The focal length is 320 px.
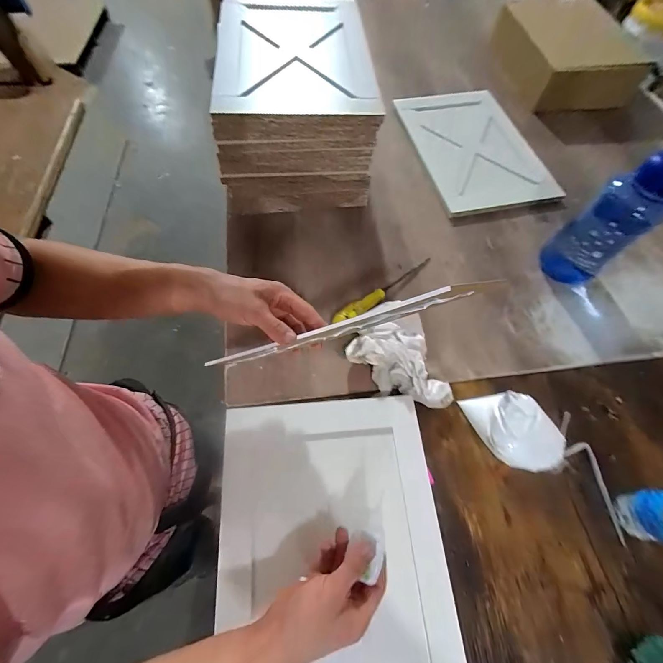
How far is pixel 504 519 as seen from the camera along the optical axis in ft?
1.477

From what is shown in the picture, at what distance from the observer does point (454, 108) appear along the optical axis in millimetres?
924

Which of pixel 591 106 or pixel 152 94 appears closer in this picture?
pixel 591 106

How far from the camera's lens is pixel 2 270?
0.273m

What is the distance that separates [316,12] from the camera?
704 millimetres

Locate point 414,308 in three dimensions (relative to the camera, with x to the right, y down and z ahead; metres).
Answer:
(0.086, -0.024, 0.329)

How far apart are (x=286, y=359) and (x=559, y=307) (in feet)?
1.836

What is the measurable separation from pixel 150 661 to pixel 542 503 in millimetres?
509

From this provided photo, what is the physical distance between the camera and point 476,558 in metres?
0.435

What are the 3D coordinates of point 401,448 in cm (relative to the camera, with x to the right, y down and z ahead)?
(10.3, 17.4, 46.9)

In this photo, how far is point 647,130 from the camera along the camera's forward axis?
42.02 inches

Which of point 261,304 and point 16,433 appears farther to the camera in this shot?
point 261,304

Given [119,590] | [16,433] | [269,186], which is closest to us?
[16,433]

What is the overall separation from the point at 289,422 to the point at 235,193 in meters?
0.450

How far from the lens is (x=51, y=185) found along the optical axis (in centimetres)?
165.7

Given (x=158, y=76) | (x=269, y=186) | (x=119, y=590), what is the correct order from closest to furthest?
(x=119, y=590) → (x=269, y=186) → (x=158, y=76)

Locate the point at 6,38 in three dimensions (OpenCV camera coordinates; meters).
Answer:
(-1.524, -1.373, 1.478)

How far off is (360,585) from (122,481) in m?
0.280

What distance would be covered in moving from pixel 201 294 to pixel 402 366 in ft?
1.045

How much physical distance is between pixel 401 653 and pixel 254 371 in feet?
1.363

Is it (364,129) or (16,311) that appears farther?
(364,129)

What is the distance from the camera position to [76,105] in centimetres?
150.7

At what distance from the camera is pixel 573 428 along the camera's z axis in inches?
21.23
